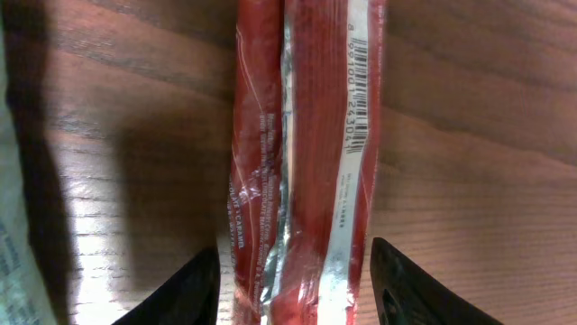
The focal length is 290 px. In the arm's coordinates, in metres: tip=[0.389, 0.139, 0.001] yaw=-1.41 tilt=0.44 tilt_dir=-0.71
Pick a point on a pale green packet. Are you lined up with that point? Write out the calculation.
Pale green packet: at (24, 303)
Going straight down, the gripper lands at: (285, 268)
Error right in the image ≈ -0.065 m
Error up in the image ≈ 0.006 m (measured in the arm's xy plane; from this camera angle, the point appears below the landing spot)
Image right, in the arm's axes = (cos(yaw), sin(yaw)) = (cos(-1.41), sin(-1.41)) = (0.160, -0.987)
Image up, in the arm's axes = (-sin(yaw), cos(yaw)) = (0.987, 0.160)
Move = error right × image right + error up × image up = -0.065 × (0.160, -0.987) + 0.006 × (0.987, 0.160) = (-0.004, 0.065) m
New position = tip + move = (0.389, 0.139) + (-0.004, 0.065) = (0.385, 0.204) m
Length of the move = √((-0.004)² + 0.065²) = 0.065 m
Lined up (within 0.02 m)? 0.065 ≥ 0.02, so no
